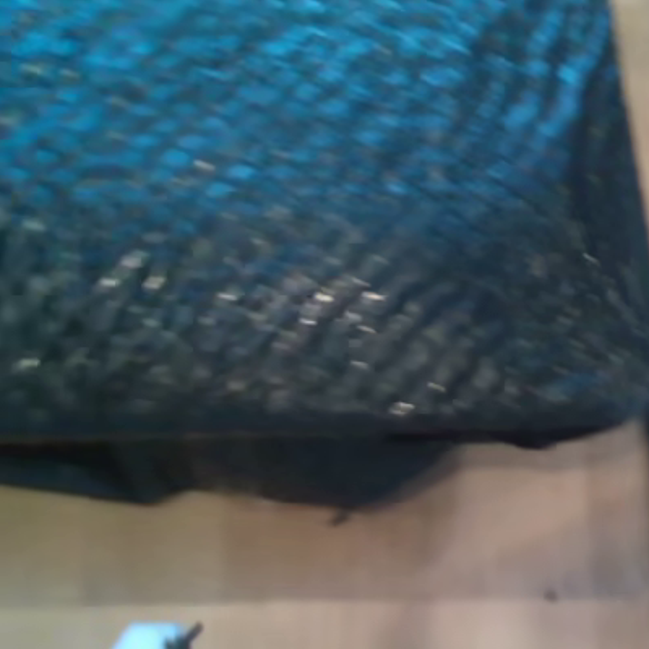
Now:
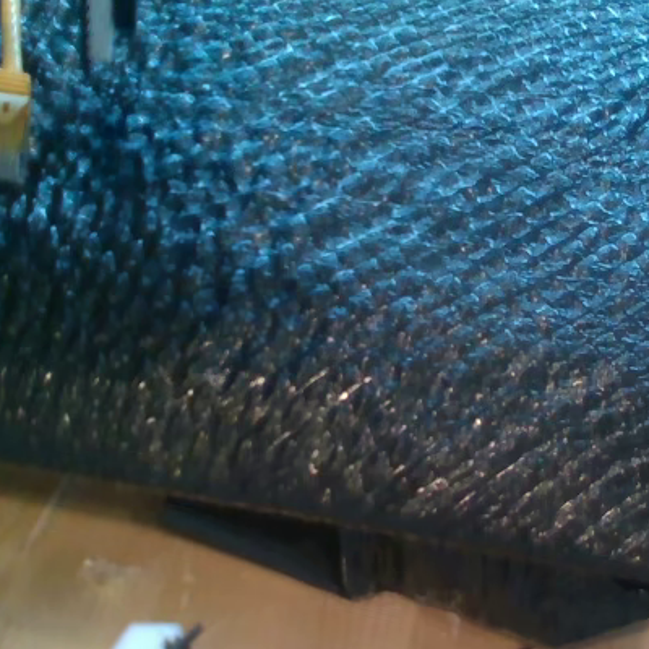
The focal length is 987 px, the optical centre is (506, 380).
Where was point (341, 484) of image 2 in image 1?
[49, 398]
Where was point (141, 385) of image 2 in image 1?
out of view
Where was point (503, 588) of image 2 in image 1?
[284, 464]
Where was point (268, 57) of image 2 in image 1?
out of view
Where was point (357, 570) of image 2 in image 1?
[144, 476]
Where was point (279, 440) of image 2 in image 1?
out of view
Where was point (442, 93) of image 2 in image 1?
out of view
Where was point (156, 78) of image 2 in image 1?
out of view
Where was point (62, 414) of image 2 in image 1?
out of view
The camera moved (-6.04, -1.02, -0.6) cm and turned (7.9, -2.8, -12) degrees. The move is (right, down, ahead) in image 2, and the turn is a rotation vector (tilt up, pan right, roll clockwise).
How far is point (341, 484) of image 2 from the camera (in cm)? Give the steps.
Same point in image 1: (49, 398)
Lens distortion: small
Corrected for the turn = (49, 398) rotated by (-7.9, 2.8, 12) degrees = (96, 443)
Parallax in x = 96 - 341 = -245 px
Pixels from centre = 96 - 506 = -410 px
Depth = (focal length * move right - pixels from centre * move ahead) / parallax = (987 * (-6.04) - (-410) * (-0.6)) / (-245) = (-5961.48 - 246) / (-245) = -6207.48 / (-245) = 25.3 cm
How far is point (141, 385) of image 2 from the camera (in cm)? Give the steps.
Same point in image 1: out of view, so can't triangulate
Estimated depth ≈ 26.9 cm
